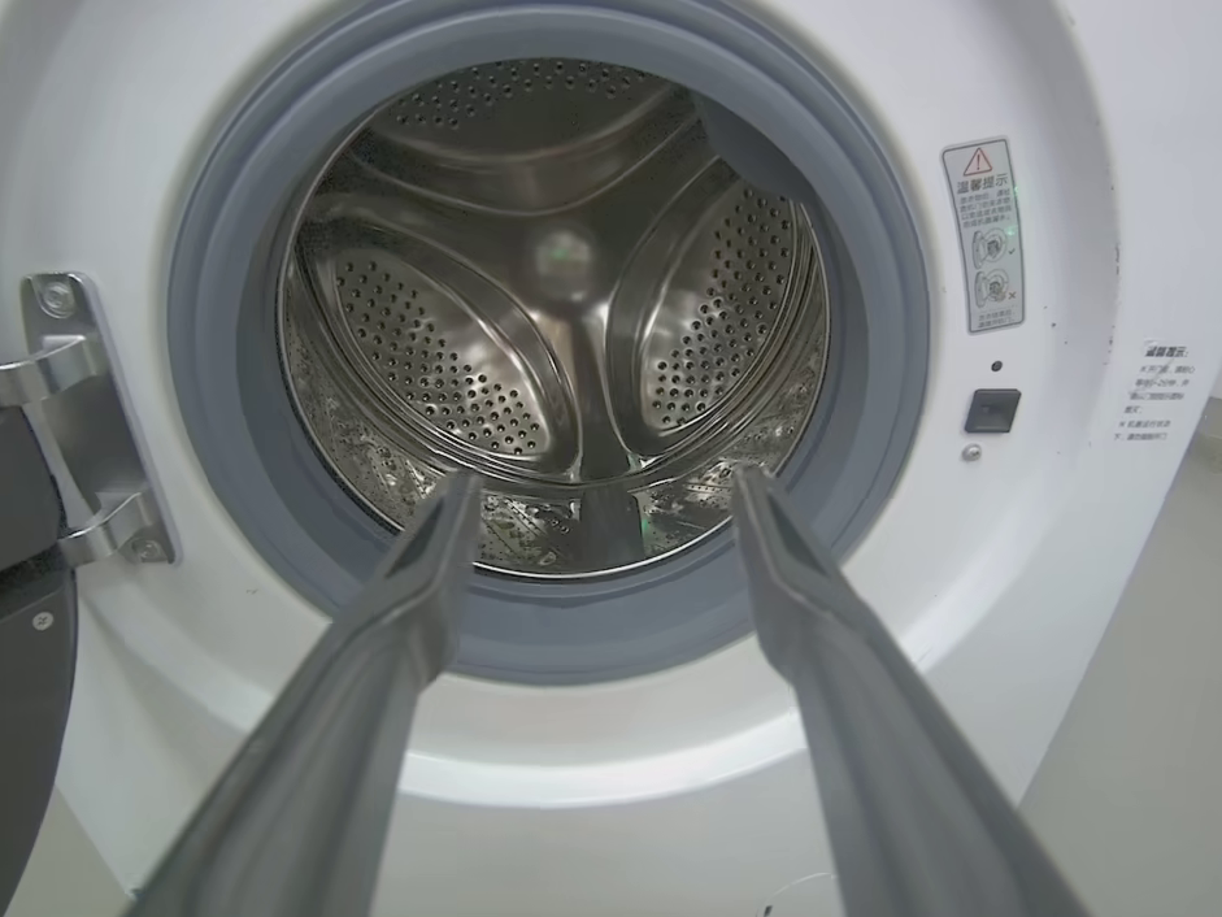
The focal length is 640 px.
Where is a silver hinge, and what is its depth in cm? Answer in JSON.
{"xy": [60, 381], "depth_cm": 25.5}
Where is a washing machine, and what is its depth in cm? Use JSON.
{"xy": [586, 248], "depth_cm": 63.9}
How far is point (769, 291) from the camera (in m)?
0.676
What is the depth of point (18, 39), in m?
0.211
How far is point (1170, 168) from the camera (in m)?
0.240
